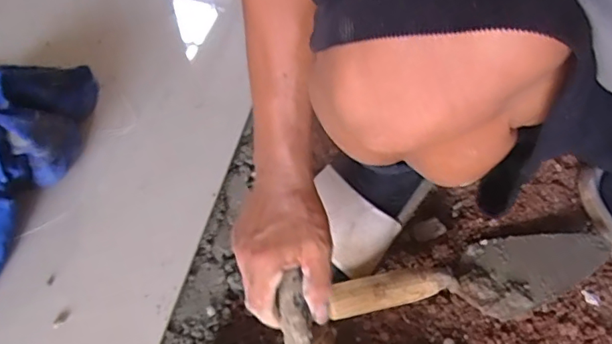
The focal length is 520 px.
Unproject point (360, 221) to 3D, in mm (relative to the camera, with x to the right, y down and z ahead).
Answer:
(55, 50, 521)

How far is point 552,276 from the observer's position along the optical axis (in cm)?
53.9

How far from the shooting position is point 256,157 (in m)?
0.43

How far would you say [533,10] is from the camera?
17.9 centimetres

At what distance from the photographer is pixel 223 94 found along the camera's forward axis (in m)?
0.65

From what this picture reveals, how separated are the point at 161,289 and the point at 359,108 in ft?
1.17

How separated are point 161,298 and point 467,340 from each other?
1.019 feet

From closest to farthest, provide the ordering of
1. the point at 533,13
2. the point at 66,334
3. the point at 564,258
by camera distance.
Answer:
1. the point at 533,13
2. the point at 66,334
3. the point at 564,258

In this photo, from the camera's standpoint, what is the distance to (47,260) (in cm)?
51.8

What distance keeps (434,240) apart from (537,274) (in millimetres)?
111

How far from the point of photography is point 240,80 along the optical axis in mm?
672

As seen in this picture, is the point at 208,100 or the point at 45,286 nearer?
the point at 45,286

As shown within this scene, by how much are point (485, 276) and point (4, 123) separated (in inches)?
19.61

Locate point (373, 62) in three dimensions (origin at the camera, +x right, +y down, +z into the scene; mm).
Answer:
(28, -45, 211)

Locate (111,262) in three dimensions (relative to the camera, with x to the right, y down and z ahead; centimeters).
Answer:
(-19.6, 9.2, 52.6)

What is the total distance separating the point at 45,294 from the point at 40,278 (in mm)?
18

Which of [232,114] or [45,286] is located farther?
[232,114]

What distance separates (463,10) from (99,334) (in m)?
0.44

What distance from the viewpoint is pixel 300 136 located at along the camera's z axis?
1.322 feet

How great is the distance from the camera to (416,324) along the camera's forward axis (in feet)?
1.78

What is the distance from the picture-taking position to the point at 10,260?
51.4 centimetres

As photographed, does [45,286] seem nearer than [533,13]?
No

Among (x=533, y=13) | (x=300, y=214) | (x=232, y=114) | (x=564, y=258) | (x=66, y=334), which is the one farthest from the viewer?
(x=232, y=114)
